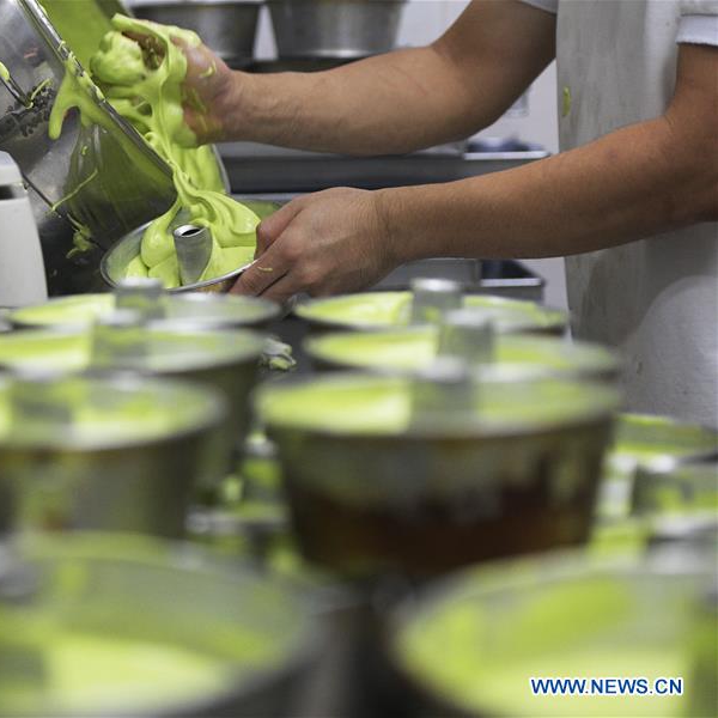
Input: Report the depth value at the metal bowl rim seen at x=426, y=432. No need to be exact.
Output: 1.16 m.
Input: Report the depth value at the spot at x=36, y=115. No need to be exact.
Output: 2.22 m.
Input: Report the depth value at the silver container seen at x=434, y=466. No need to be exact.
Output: 1.16 m.
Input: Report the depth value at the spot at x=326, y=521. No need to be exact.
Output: 1.20 m.
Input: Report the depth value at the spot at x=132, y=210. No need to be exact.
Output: 2.39 m.
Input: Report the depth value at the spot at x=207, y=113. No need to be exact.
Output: 2.77 m.
